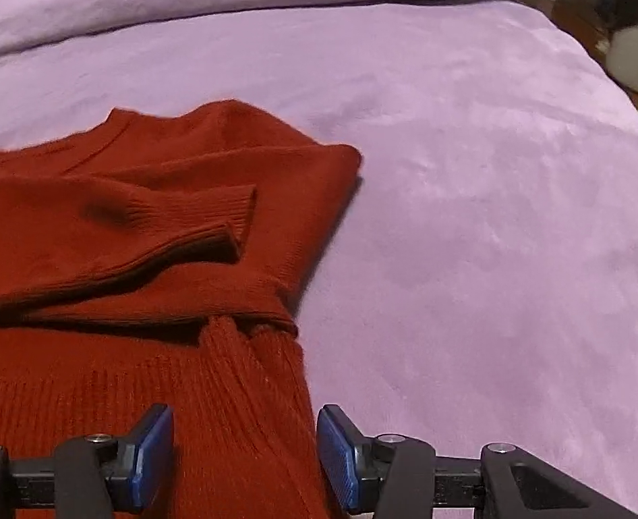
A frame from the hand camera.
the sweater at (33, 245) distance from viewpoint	26 centimeters
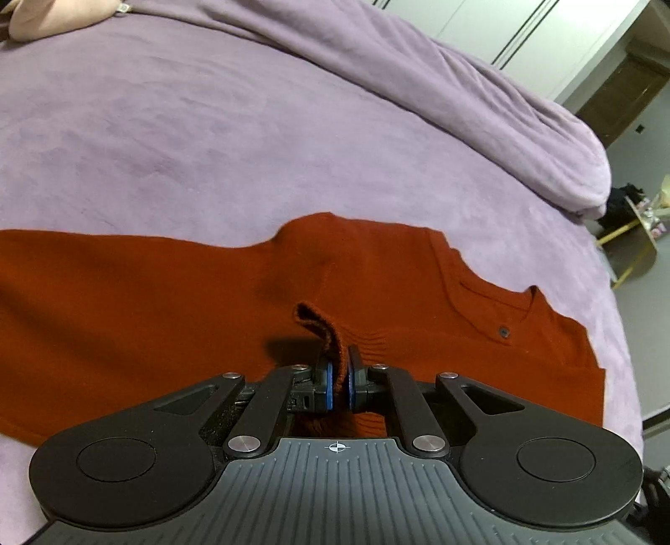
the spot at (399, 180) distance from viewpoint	36 centimeters
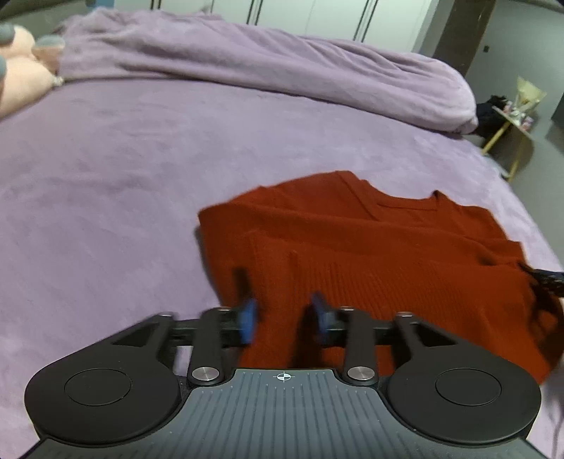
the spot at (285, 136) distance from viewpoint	40 centimeters
